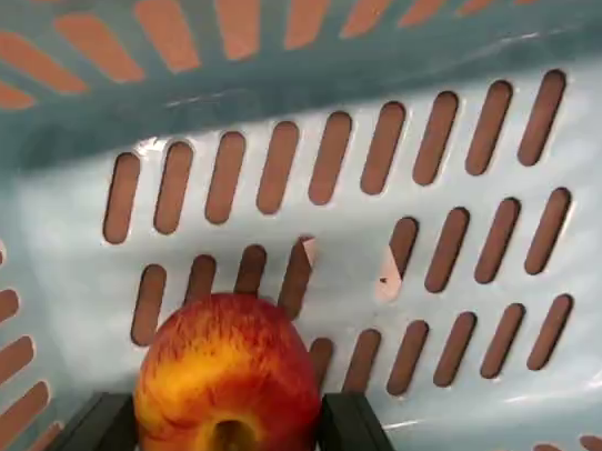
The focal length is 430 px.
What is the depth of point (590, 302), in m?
0.190
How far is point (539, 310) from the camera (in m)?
0.190
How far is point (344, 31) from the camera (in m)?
0.137
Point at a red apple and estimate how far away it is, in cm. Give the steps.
Location: (227, 397)
Endpoints: (134, 400), (319, 400)
Apparent size = 319 - 134 = 185 px
Physical size ≈ 5.8 cm
Depth = focal length * physical size / apparent size = 430 * 5.8 / 185 = 13.5 cm
